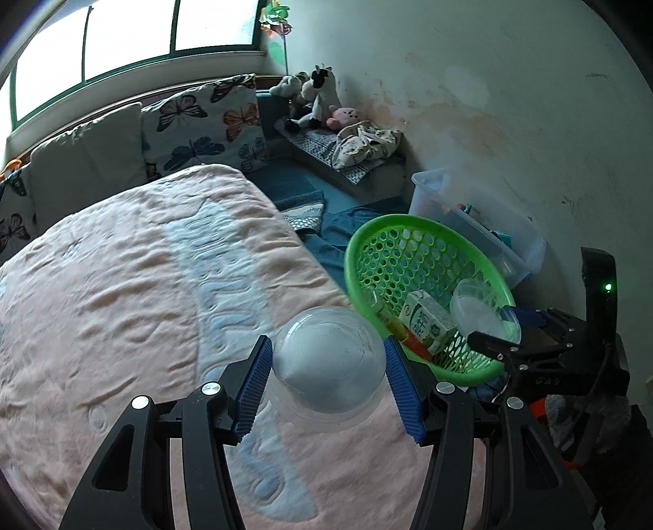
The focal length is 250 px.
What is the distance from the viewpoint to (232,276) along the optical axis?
264 millimetres

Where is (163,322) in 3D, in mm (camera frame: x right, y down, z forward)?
(-161, 45, 210)

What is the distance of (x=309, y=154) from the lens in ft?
3.613

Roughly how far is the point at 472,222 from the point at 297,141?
3.021 ft

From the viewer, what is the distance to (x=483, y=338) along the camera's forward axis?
18.0 cm

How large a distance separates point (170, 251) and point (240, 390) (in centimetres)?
26.5

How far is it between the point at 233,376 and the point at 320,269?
21.2cm

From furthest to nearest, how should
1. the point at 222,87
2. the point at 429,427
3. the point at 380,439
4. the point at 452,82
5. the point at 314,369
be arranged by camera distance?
the point at 222,87 → the point at 452,82 → the point at 380,439 → the point at 314,369 → the point at 429,427

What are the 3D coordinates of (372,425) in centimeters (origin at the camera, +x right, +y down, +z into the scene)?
(3.8, 12.2, 17.9)

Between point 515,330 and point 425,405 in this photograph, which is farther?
point 515,330

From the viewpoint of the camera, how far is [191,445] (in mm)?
49

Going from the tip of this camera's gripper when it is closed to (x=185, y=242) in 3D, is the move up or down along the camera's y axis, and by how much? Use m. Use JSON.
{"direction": "up", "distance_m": 0.080}

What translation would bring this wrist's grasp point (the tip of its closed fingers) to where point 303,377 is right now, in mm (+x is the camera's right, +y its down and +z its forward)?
(-9, 9, -26)

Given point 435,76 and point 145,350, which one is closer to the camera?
point 145,350

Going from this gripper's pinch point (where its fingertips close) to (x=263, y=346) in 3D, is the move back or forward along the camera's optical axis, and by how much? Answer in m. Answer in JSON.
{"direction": "back", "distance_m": 0.020}

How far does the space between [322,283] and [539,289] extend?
0.873 meters

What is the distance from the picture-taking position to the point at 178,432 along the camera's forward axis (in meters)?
0.063

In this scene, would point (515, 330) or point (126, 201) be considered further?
point (126, 201)

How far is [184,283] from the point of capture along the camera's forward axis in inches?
9.73

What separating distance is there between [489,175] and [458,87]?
0.352 meters

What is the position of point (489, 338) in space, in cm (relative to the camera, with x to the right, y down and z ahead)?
(13.9, 5.2, 17.6)

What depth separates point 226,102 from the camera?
0.837 m

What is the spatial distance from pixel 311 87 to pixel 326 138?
0.310 metres

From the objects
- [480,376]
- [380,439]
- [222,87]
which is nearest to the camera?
[380,439]

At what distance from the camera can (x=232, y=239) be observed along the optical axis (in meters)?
0.304

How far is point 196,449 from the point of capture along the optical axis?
4.8 centimetres

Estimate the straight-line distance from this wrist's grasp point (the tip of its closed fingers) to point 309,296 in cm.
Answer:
12.9
